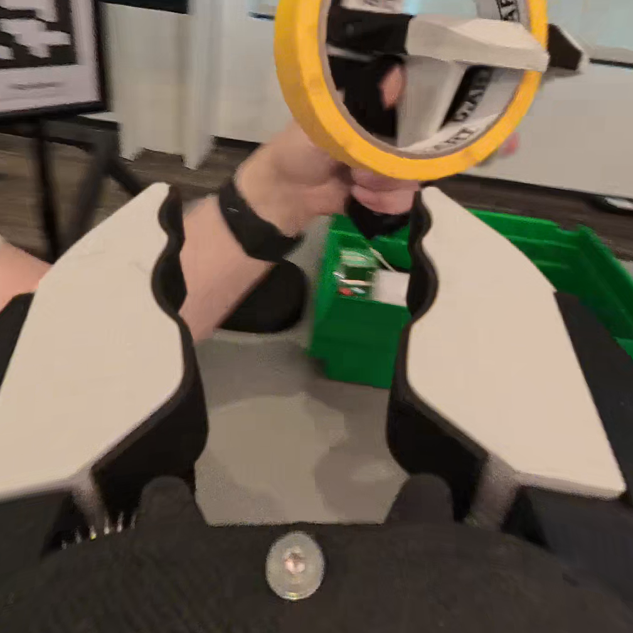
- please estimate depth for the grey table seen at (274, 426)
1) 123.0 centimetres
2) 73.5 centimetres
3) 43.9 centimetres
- 3)
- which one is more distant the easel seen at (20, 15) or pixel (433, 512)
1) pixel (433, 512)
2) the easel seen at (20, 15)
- 2)
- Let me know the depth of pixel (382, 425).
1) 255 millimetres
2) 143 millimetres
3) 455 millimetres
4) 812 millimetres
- 3)
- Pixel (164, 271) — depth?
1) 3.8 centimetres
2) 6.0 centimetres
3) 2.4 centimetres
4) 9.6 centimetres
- 4)
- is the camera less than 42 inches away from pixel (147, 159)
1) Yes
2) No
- 2)
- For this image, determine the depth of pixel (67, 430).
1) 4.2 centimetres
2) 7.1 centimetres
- 2)
